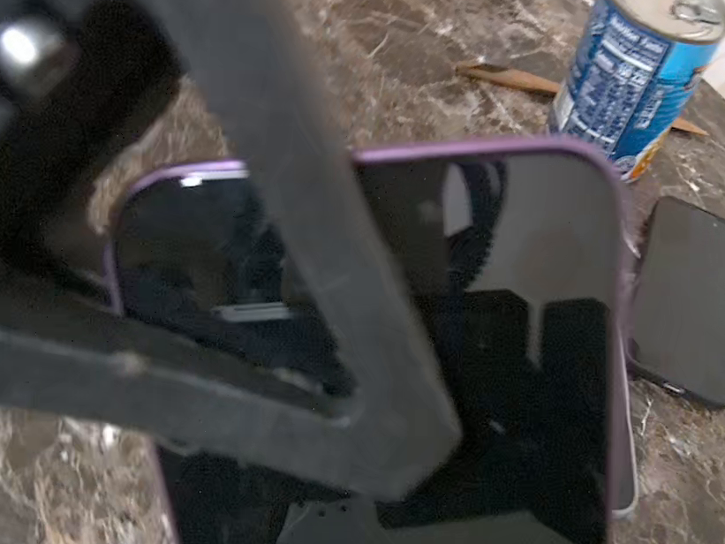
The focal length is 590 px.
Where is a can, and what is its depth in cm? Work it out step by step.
Location: (656, 30)
Opposite edges: (583, 34), (690, 94)
Apparent size = sqrt((690 - 583)^2 + (94 - 34)^2) = 123 px
Physical size: about 7.8 cm
Depth = focal length * physical size / apparent size = 590 * 7.8 / 123 = 37.4 cm
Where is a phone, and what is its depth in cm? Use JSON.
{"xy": [697, 251], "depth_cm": 41.0}
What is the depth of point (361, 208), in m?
0.068
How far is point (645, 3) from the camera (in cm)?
37.3
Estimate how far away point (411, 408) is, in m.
0.080
